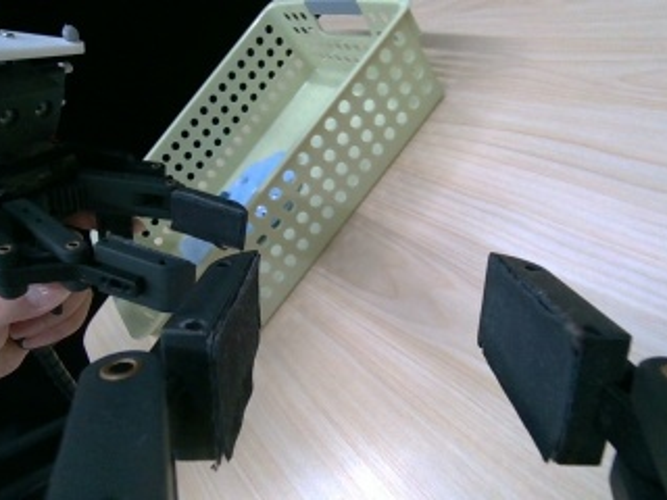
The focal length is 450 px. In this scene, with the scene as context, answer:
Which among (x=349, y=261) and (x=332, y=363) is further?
(x=349, y=261)

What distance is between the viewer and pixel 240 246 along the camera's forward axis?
0.768 feet

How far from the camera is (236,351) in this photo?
0.08m

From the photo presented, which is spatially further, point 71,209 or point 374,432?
point 374,432

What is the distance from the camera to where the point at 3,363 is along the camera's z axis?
24.2cm

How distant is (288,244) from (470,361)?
0.15 m

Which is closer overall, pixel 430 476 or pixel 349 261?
pixel 430 476

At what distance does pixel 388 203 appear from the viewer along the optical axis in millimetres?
335

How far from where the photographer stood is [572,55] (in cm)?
30.2

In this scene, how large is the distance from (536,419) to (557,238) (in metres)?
0.19

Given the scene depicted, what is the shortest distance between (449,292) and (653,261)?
0.333 feet

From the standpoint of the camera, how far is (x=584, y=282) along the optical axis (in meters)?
0.23

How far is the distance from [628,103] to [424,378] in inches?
7.76

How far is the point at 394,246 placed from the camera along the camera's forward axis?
12.28 inches

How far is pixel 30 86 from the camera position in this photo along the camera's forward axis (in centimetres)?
20.6

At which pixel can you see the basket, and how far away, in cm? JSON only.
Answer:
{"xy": [344, 115], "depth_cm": 30.5}

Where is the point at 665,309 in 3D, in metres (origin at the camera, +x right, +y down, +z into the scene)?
(0.149, 0.027, 0.203)

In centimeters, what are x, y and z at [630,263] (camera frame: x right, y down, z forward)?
(14.4, 0.7, 22.1)
